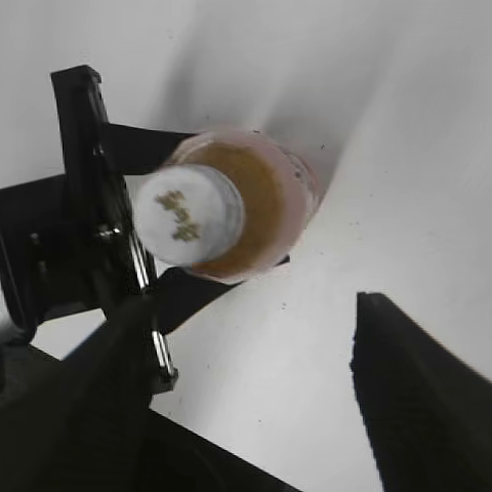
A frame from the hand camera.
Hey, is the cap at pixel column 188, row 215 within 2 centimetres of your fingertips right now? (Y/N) N.
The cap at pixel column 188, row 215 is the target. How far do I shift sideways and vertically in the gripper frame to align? 1.7 centimetres left; 2.0 centimetres up.
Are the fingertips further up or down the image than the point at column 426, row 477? Up.
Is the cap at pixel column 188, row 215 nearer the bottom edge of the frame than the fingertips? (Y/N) N.
